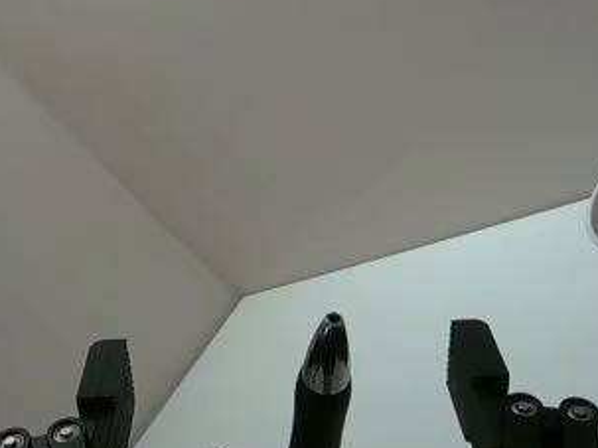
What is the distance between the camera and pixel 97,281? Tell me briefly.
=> The depth is 86.0 centimetres.
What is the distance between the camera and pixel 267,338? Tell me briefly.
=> The depth is 80.5 centimetres.
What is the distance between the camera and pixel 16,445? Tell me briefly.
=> The depth is 15.2 centimetres.
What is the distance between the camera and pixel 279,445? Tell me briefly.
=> The depth is 65.8 centimetres.
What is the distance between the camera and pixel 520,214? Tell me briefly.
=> The depth is 62.0 centimetres.
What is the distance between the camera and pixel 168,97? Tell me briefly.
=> The depth is 75.4 centimetres.
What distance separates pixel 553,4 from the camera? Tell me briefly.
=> Approximately 46.7 centimetres.
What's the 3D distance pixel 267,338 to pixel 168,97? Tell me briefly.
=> The distance is about 26.2 centimetres.
